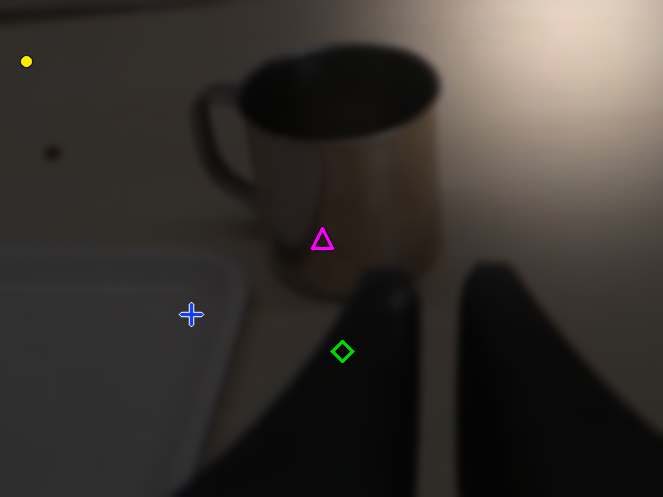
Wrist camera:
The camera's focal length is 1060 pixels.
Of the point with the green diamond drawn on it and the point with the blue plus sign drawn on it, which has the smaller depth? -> point with the green diamond drawn on it
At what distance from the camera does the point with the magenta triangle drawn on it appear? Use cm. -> 42.4
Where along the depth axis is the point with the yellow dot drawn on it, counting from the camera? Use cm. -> 65.1
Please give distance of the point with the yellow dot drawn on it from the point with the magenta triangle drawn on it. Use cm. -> 31.0
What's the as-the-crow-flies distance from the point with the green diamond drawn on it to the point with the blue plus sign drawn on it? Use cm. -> 35.2
